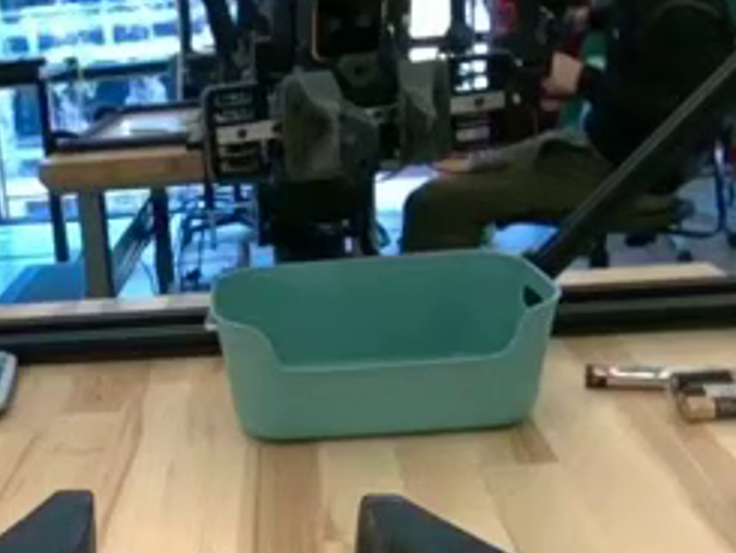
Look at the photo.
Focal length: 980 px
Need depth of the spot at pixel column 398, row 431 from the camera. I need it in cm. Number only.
60
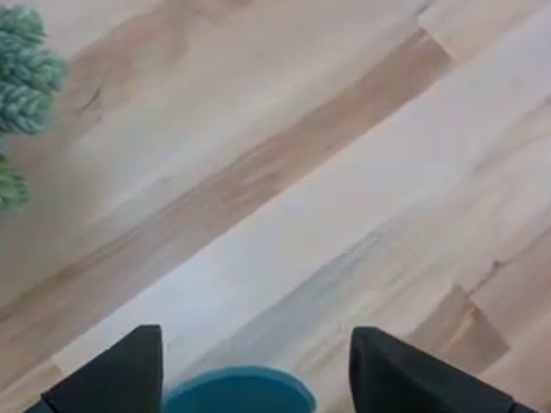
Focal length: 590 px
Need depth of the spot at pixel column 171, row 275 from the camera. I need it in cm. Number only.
29
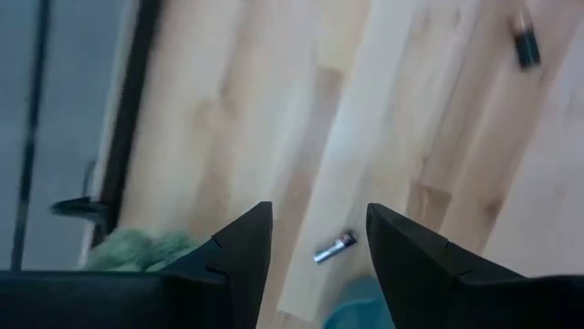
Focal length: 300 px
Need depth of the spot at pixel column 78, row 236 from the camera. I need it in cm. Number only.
39
